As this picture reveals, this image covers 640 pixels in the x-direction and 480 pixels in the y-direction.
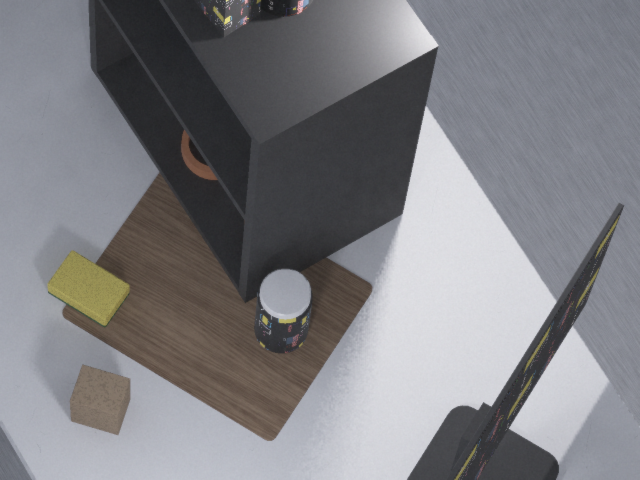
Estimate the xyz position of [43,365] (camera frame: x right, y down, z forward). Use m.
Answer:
(-0.374, 0.170, 3.991)

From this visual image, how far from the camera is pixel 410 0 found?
525.0cm

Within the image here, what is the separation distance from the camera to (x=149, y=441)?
3.96 metres

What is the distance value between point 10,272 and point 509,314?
27.06 inches

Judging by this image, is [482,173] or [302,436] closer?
[302,436]

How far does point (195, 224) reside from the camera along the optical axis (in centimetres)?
407.0

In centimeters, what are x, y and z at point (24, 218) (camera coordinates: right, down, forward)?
(-40.8, -3.0, 407.0)

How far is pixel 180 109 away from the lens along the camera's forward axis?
384.1 cm

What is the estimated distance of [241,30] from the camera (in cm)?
360.2

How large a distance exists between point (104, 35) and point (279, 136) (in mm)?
568

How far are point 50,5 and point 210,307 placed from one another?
512 mm

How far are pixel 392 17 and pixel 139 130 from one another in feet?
2.00

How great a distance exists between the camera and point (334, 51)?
359.8 cm

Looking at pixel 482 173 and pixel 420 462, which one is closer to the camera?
pixel 420 462

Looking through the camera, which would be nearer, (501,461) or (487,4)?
(501,461)

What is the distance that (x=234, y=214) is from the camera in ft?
13.35

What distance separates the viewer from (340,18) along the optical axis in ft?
11.86

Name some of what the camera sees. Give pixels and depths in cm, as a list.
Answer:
- box [100,399]: 388.6 cm
- sponge [88,288]: 400.0 cm
